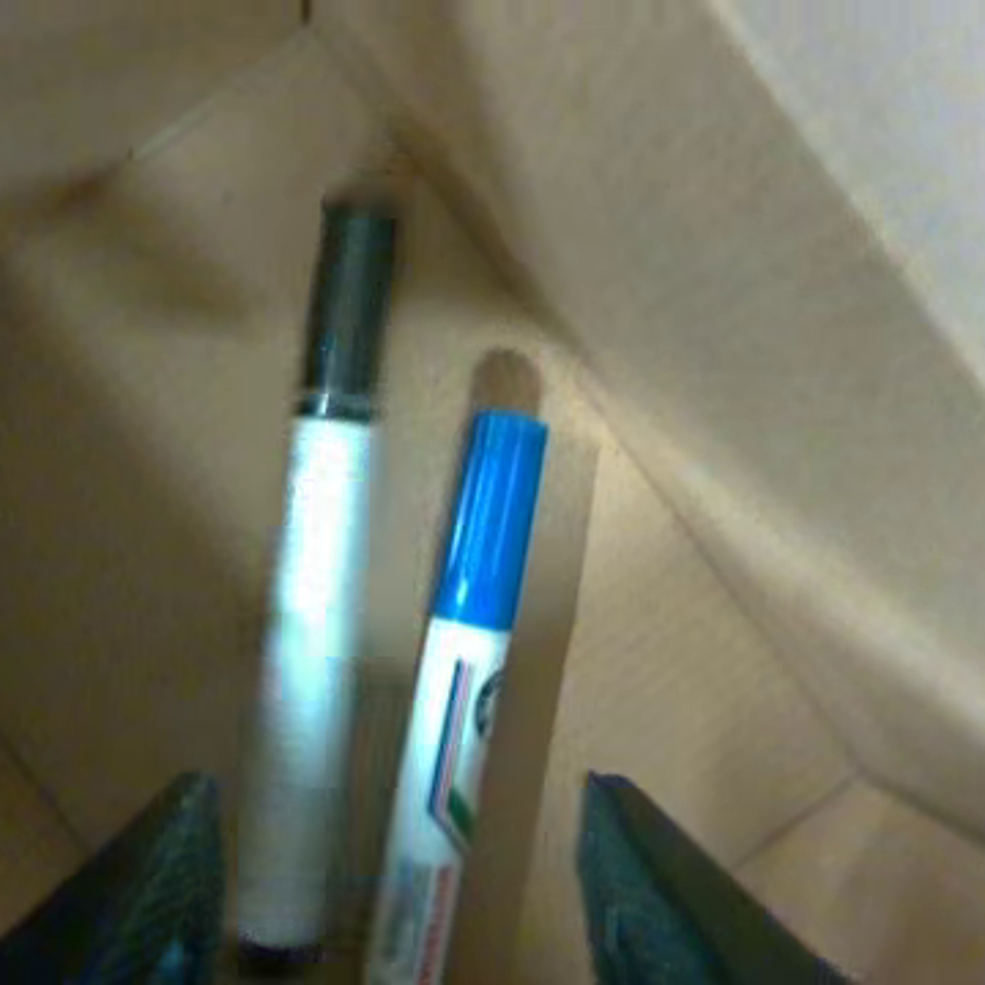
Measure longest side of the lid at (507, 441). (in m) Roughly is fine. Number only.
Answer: 0.04
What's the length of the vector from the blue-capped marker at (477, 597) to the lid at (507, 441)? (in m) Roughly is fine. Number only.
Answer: 0.03
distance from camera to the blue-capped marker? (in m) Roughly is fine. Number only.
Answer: 0.16
